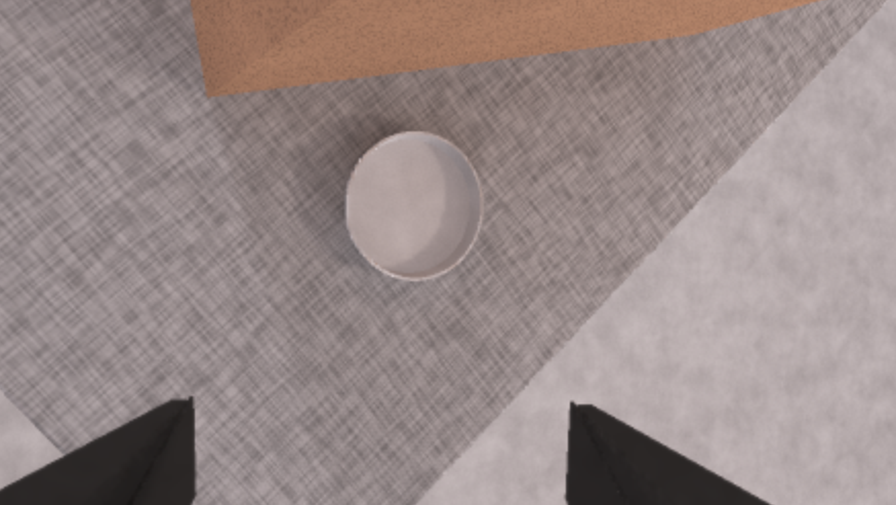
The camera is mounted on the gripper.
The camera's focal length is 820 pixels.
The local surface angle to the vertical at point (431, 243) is 90 deg.
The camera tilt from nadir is 26 deg.
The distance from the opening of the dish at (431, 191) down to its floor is 0.8cm.
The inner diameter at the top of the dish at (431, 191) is 6.3cm.
